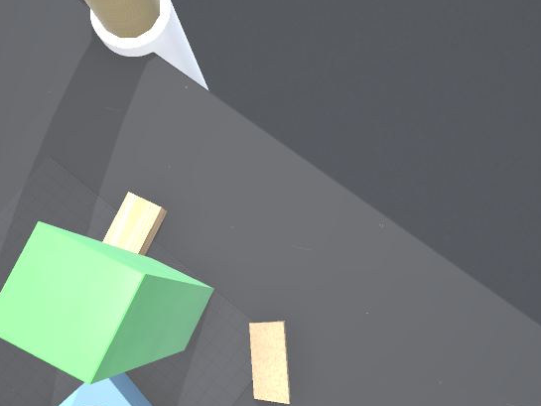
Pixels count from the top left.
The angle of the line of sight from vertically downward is 12 degrees.
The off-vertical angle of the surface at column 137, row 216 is 90 degrees.
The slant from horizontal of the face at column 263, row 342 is 48 degrees.
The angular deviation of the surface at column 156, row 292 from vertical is 0 degrees.
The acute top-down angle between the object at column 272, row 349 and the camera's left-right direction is 86 degrees.
